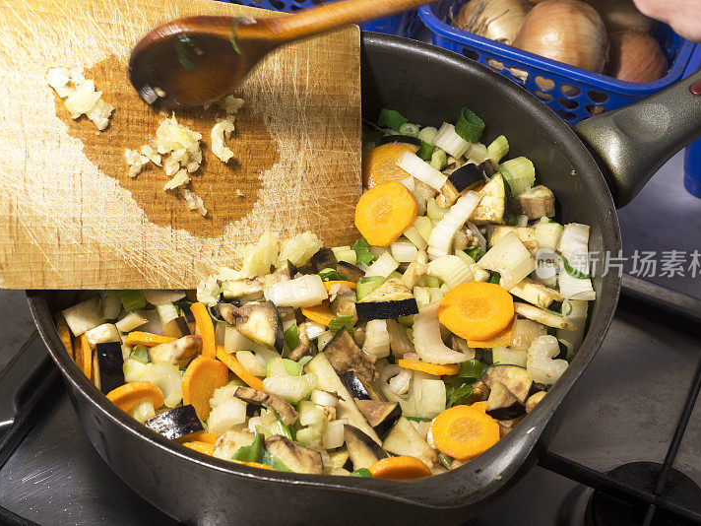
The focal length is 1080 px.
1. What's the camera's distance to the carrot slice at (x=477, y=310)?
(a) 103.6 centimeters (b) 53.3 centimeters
b
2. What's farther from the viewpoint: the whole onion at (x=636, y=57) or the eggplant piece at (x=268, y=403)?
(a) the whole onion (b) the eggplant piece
a
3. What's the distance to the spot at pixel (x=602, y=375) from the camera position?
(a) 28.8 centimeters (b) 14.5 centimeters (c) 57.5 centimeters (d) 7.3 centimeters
c
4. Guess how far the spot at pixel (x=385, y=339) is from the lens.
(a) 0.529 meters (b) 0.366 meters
a
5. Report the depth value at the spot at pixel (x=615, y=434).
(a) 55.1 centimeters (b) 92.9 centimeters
a
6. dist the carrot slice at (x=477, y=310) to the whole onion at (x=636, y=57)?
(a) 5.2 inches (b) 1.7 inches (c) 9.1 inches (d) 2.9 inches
c
